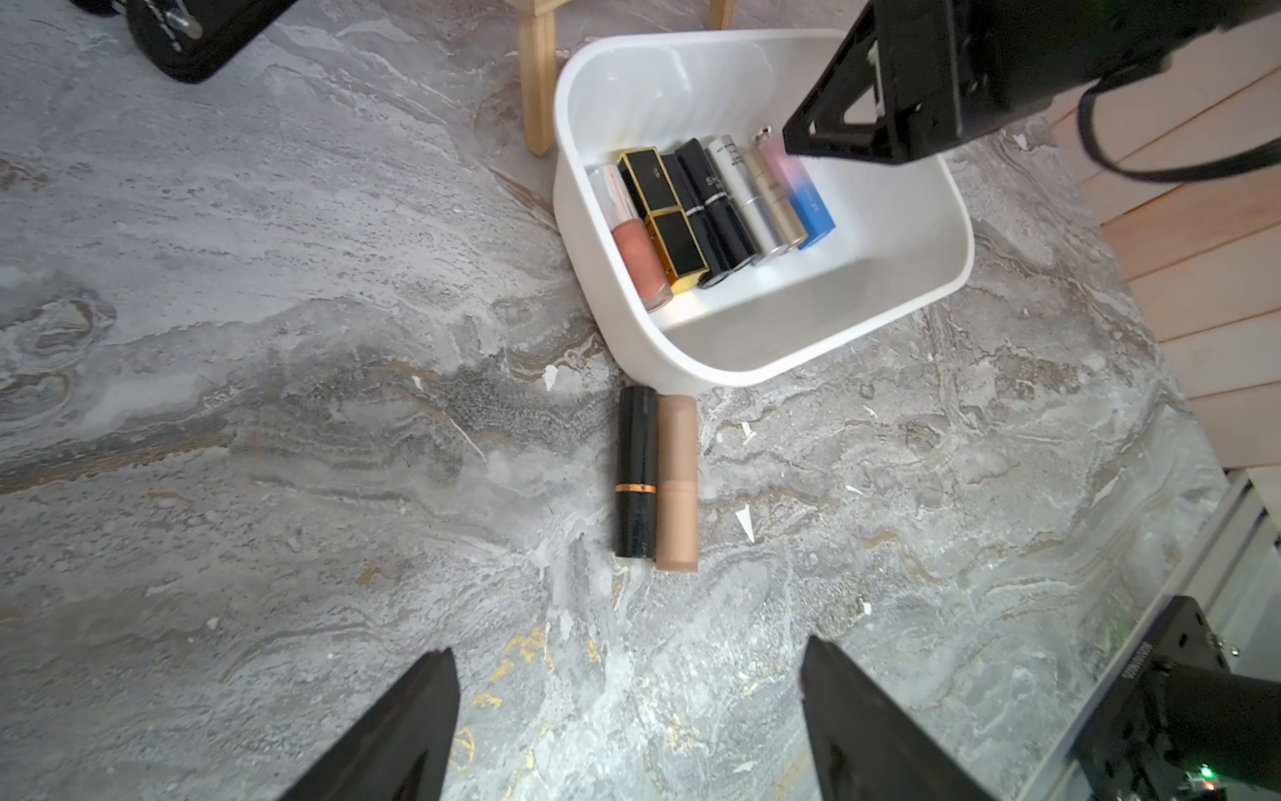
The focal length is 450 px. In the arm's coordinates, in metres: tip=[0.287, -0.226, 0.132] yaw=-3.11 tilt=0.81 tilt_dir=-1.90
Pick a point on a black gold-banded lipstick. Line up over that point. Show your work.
Black gold-banded lipstick: at (635, 472)
Where the gripper would land: (539, 601)
Error right in the picture ≈ 0.040 m
Error up in the picture ≈ 0.054 m
Picture right, in the arm's axes = (cos(yaw), sin(yaw)) = (cos(-3.11), sin(-3.11)) = (-1.000, -0.032)
Picture up, in the arm's axes = (-sin(yaw), cos(yaw)) = (0.032, -1.000)
Move = error right × picture right + error up × picture up = 0.040 × (-1.000, -0.032) + 0.054 × (0.032, -1.000) = (-0.038, -0.055) m
Target = tip + move = (0.287, -0.226) + (-0.038, -0.055) = (0.249, -0.281) m
Length of the move = √((-0.038)² + (-0.055)²) = 0.067 m
Lined up already (within 0.02 m)? 0.067 ≥ 0.02, so no
